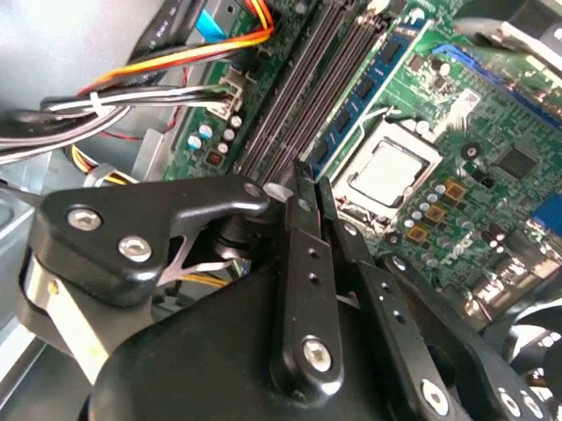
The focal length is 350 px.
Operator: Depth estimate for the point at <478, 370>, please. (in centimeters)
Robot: 8.6
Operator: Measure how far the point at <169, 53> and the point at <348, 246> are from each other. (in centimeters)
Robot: 10.1
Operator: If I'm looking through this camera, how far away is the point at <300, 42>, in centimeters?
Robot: 17.4
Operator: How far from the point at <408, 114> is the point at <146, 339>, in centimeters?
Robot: 18.3
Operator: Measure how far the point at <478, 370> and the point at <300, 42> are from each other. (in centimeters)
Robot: 15.7
